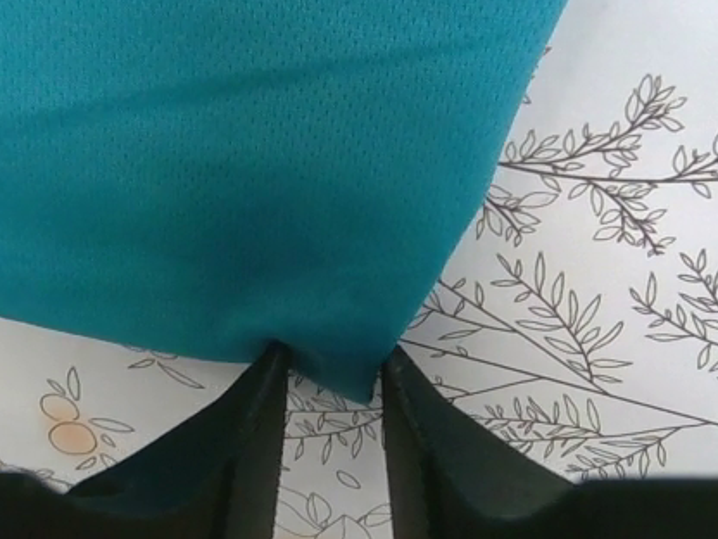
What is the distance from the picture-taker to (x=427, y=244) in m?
0.134

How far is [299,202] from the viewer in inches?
5.10

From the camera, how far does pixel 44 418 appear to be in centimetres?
16.8

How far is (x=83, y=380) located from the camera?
161 millimetres

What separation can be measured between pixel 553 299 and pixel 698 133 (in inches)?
1.63

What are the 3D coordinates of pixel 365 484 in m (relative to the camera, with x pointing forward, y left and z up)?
(0.171, -0.001, -0.054)

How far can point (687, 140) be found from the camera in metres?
0.124

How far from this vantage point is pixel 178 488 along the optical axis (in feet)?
0.240

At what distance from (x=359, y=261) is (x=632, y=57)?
0.201ft

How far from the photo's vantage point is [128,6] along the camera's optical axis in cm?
11.2

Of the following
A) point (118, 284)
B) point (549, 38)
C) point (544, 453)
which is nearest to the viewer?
point (549, 38)

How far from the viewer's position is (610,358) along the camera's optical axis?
148 mm

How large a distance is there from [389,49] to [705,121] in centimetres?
5.8

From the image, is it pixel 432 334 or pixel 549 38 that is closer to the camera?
pixel 549 38

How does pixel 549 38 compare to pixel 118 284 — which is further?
pixel 118 284

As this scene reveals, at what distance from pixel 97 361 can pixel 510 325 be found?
95mm

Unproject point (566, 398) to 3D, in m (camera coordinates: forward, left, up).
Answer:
(0.154, -0.047, -0.029)

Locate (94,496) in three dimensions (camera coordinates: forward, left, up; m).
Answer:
(0.069, 0.028, -0.024)

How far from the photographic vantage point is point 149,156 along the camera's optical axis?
0.411 feet

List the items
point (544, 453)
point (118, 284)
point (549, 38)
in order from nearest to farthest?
point (549, 38) → point (118, 284) → point (544, 453)

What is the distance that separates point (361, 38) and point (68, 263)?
0.242ft

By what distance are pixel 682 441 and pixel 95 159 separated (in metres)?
0.141

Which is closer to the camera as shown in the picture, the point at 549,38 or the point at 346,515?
the point at 549,38
